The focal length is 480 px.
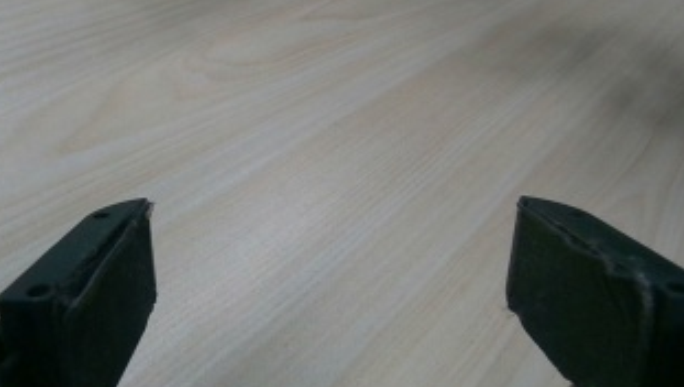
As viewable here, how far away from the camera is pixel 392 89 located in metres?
0.259

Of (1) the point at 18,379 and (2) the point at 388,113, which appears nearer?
(1) the point at 18,379

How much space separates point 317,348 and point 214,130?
0.338 feet

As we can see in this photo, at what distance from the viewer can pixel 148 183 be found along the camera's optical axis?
17.8cm

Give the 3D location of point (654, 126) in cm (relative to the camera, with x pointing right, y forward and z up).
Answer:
(18.7, 30.6, 4.1)

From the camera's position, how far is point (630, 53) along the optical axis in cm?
35.8

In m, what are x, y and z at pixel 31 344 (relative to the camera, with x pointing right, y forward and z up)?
(-0.041, 0.060, -0.020)

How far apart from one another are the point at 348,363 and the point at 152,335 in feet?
0.210

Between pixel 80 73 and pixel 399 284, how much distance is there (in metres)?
0.165

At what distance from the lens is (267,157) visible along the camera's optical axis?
8.05 inches

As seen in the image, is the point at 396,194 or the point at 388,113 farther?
the point at 388,113

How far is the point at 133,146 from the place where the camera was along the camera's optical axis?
0.187m

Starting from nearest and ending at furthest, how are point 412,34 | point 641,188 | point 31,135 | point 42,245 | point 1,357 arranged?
point 1,357 → point 42,245 → point 31,135 → point 641,188 → point 412,34

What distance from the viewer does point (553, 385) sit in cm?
17.7

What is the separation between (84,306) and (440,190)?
0.581 feet

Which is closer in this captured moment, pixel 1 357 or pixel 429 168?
pixel 1 357

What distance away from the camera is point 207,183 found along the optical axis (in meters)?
0.187

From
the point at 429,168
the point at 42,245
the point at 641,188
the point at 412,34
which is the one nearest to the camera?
the point at 42,245

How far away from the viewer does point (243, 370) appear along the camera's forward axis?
0.147 m

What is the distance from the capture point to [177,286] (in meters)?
0.157

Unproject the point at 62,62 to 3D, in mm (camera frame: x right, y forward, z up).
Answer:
(-126, 203, 59)

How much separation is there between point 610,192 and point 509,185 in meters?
0.059

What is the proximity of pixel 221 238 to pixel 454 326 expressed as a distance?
92 millimetres
